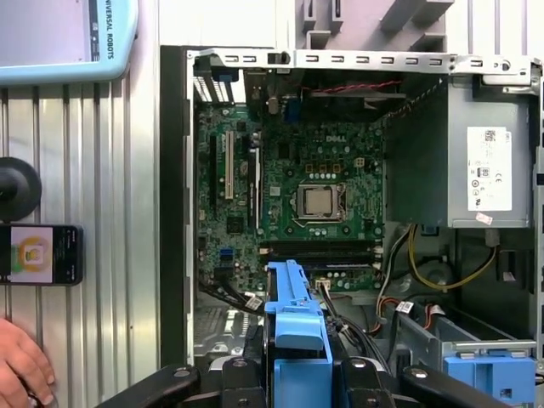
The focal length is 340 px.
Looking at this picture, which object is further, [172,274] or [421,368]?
[172,274]

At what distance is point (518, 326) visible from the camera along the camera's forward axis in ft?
1.077

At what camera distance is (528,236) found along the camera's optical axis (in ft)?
1.048

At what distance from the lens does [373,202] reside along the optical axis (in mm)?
446

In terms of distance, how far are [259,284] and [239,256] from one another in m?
0.045

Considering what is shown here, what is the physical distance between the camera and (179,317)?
0.281 m

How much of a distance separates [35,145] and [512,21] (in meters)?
0.681

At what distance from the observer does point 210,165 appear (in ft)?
1.411

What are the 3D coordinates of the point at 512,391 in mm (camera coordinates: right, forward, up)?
(215, 298, -164)

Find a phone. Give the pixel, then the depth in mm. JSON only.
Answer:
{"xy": [42, 253], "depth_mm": 430}

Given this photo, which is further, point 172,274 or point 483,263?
point 483,263

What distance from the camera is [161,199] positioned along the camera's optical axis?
10.97 inches

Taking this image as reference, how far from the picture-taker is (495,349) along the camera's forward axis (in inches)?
12.03

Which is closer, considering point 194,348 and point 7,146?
point 194,348

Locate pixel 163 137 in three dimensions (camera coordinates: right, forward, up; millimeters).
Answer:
(-90, 278, 59)

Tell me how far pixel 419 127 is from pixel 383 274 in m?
0.194

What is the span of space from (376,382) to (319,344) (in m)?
0.026

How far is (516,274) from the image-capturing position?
0.311 m
